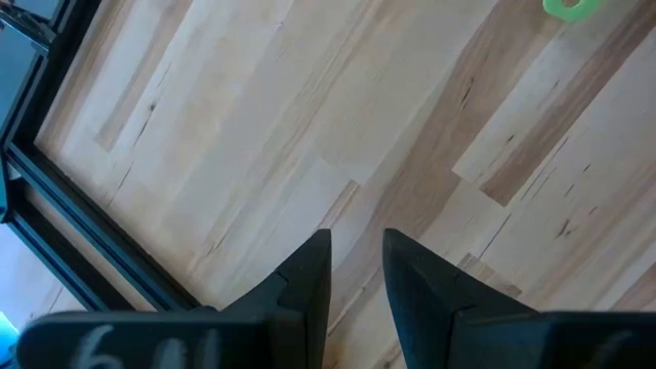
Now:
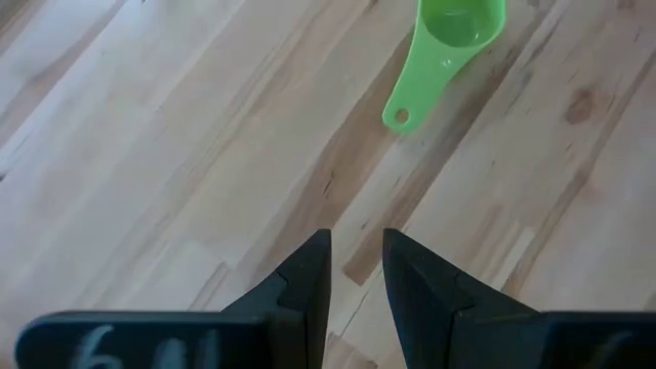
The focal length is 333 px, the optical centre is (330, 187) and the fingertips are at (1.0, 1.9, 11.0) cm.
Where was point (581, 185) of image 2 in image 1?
out of view
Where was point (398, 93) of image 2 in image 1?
out of view
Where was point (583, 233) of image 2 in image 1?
out of view
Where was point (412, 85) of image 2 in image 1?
out of view
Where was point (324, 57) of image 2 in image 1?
out of view
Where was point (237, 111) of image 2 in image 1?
[361, 18]
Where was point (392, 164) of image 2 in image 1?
[549, 63]
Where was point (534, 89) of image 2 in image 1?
out of view
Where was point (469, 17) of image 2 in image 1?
out of view
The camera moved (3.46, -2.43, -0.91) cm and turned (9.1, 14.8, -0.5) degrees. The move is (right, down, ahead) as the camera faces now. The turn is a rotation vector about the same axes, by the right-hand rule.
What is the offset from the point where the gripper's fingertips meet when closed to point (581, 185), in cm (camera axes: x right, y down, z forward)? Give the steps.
In image 1: out of view, so can't triangulate
Depth by eye ≈ 26.2 cm
Right of the camera ≈ 20.0 cm
Down from the camera ≈ -0.2 cm
From the fingertips = (right, down, depth) - fingertips = (20.0, -0.2, 26.2) - (1.0, 1.9, 11.0) = (19.0, -2.1, 15.2) cm
Between the fingers? no
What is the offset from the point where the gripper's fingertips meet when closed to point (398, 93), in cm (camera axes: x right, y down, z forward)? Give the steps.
In image 1: out of view, so can't triangulate
Depth by eye ≈ 25.0 cm
Right of the camera = (x - centre x) * depth / focal length = (398 - 330) * 25.0 / 333 = 5.1 cm
Down from the camera = (y - centre y) * depth / focal length = (93 - 187) * 25.0 / 333 = -7.1 cm
From the fingertips = (right, down, depth) - fingertips = (5.1, -7.1, 25.0) - (1.0, 1.9, 11.0) = (4.1, -9.0, 14.0) cm
Between the fingers? no
